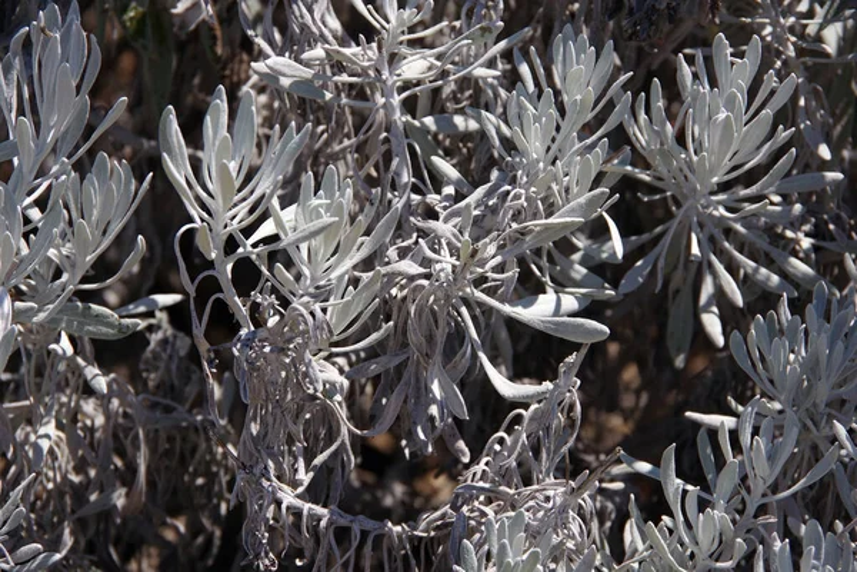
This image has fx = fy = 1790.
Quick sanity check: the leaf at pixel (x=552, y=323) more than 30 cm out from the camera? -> Yep.
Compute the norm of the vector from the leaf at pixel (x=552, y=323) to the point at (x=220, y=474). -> Approximately 22.8 cm.
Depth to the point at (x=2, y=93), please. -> Approximately 56.4 cm.
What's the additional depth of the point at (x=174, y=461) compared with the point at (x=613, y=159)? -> Approximately 11.9 cm.
